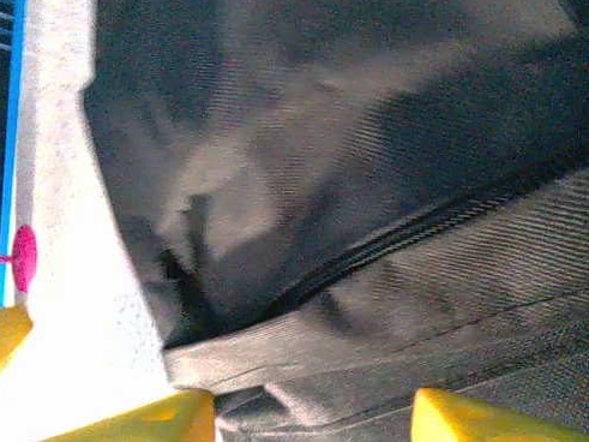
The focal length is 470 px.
Input: Looking at this photo, would you say pixel (276, 34) is nearer to the camera than pixel (103, 198)? Reply YES or NO.
Output: YES
Input: Report the depth value at pixel (24, 240). Tell me briefly.
Output: Close to 51.7 centimetres.
Input: How far from the camera would you say pixel (364, 19) is? Answer in a sentence.
Output: That's 11.7 centimetres.
Input: Compute the norm of the vector from pixel (414, 334) to pixel (103, 198). Answer in a sentence.
Output: The distance is about 34.6 centimetres.
Input: In this image, which is closer: pixel (82, 133) or pixel (414, 334)? Tell me briefly.
Output: Looks like pixel (414, 334).
Input: Tell me how far into the scene pixel (446, 51) sits, measured from the camera. Tell me briefly.
Output: Depth: 10.4 centimetres.
